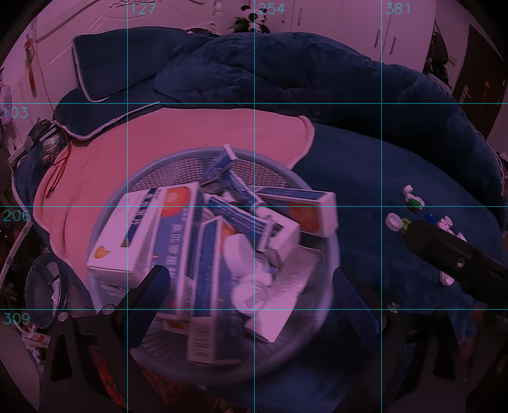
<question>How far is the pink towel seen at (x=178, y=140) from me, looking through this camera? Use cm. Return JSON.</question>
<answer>{"answer_cm": 36.4}</answer>
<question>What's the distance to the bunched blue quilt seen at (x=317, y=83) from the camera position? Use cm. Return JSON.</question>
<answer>{"answer_cm": 43.0}</answer>
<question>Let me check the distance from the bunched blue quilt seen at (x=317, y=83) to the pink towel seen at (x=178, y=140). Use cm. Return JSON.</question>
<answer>{"answer_cm": 39.4}</answer>
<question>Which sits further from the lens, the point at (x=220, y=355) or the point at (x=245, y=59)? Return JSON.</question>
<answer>{"answer": "point at (x=245, y=59)"}</answer>
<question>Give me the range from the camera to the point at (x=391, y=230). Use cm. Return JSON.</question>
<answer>{"answer_cm": 25.8}</answer>
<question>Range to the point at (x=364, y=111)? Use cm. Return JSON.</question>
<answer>{"answer_cm": 42.1}</answer>
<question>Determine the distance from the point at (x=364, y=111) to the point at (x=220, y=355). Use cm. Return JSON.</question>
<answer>{"answer_cm": 58.5}</answer>
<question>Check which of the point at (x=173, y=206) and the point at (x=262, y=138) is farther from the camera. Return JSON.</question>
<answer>{"answer": "point at (x=262, y=138)"}</answer>
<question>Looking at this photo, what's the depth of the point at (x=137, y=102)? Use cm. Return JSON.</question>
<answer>{"answer_cm": 42.7}</answer>
